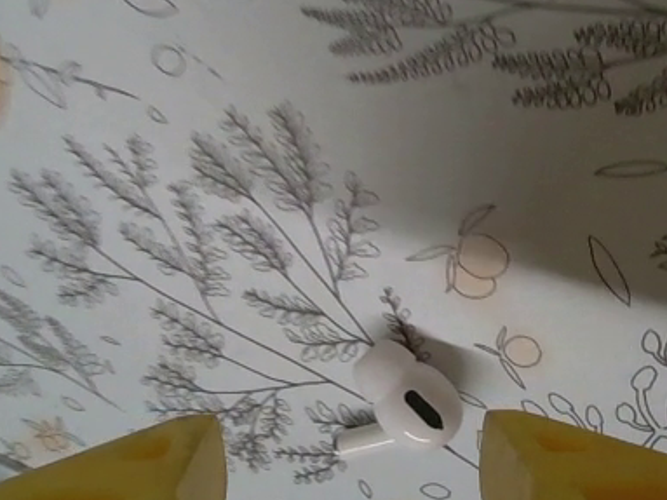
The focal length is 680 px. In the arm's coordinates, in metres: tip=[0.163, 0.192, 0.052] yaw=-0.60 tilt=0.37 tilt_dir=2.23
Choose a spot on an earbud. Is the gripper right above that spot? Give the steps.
Earbud: pixel (418, 410)
Where the gripper would land: (425, 304)
Gap right in the image ≈ 0.002 m
Gap up in the image ≈ -0.017 m
Image right, in the arm's axes = (cos(yaw), sin(yaw)) = (cos(-0.60), sin(-0.60)) = (0.825, -0.565)
Image up, in the arm's axes = (-sin(yaw), cos(yaw)) = (0.565, 0.825)
Move = gap right · image right + gap up · image up = 0.002 · (0.825, -0.565) + (-0.017) · (0.565, 0.825) = (-0.008, -0.015) m
Target = tip + move = (0.163, 0.192) + (-0.008, -0.015) = (0.155, 0.177) m
Distance to move = √((-0.008)² + (-0.015)²) = 0.017 m
Lined up (within 0.02 m)? 0.017 < 0.02, so yes
